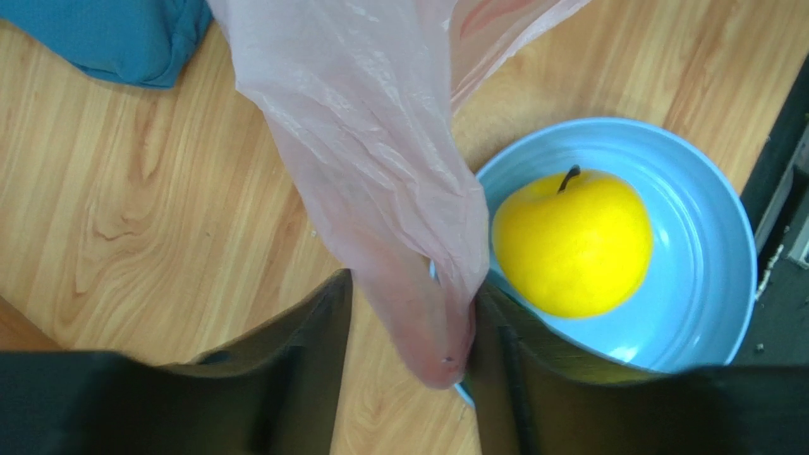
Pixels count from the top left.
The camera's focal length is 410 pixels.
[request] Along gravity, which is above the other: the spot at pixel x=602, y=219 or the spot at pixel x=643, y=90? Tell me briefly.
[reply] The spot at pixel x=602, y=219 is higher.
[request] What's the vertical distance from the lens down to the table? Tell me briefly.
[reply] It's 25.6 centimeters up.
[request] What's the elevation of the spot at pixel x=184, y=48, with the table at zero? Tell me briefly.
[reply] Its height is 2.2 centimeters.
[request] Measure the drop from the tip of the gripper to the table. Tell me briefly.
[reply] The drop is 11.1 centimeters.
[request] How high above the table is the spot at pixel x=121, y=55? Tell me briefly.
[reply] It's 3.3 centimeters up.
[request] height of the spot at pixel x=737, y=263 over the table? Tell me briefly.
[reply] It's 2.2 centimeters up.
